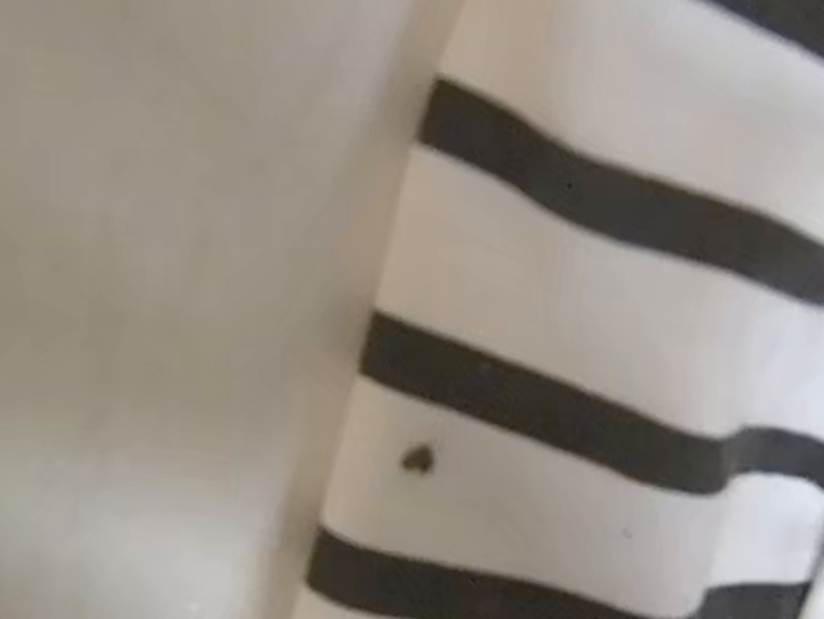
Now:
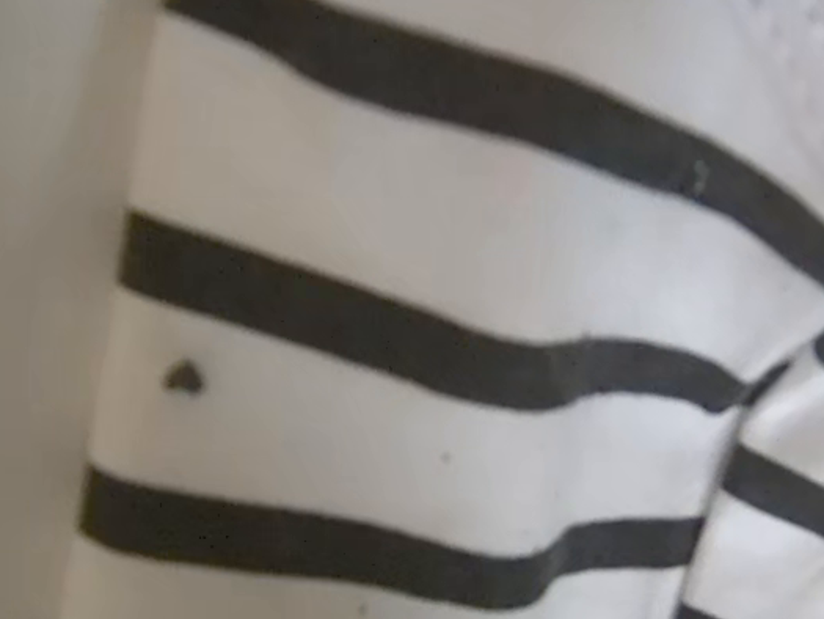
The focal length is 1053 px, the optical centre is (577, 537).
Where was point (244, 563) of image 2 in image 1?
out of view
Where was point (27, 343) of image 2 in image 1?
[270, 420]
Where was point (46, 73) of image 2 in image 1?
[313, 191]
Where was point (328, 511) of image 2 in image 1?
[519, 575]
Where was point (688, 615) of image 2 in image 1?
out of view
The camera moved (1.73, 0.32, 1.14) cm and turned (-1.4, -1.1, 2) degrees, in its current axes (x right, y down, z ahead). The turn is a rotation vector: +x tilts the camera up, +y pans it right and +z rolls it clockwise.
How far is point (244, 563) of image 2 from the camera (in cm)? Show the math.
Match in image 1: out of view, so can't triangulate
Depth by eye ≈ 8.7 cm
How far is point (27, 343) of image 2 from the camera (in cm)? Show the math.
Match in image 1: (270, 420)
Lens distortion: small, but non-square pixels can throw off triangulation
Depth by eye ≈ 8.3 cm
